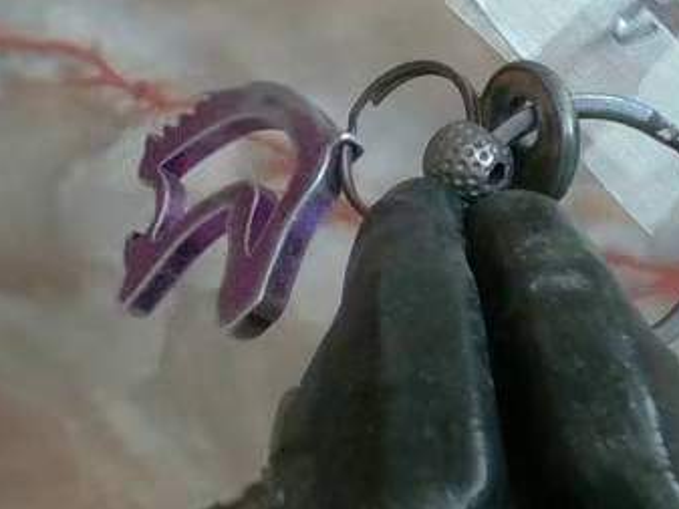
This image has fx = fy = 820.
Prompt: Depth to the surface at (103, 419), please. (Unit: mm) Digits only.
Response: 254

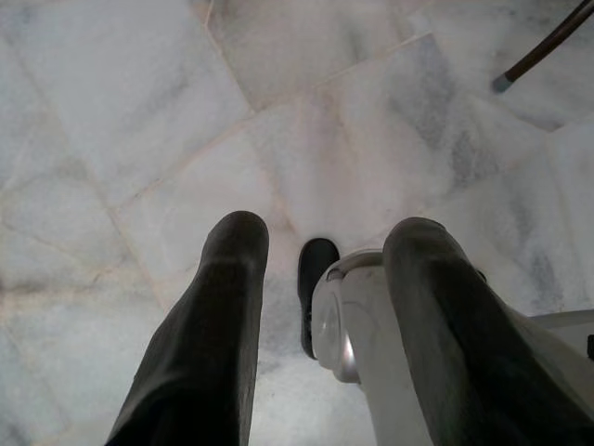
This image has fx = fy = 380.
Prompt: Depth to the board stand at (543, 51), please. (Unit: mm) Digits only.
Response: 557

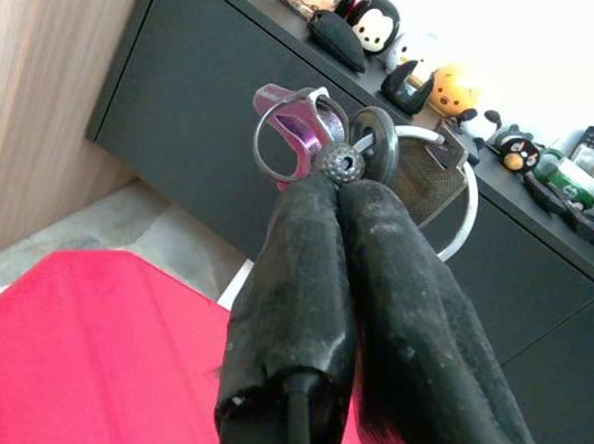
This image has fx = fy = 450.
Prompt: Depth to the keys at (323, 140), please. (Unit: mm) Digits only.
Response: 108

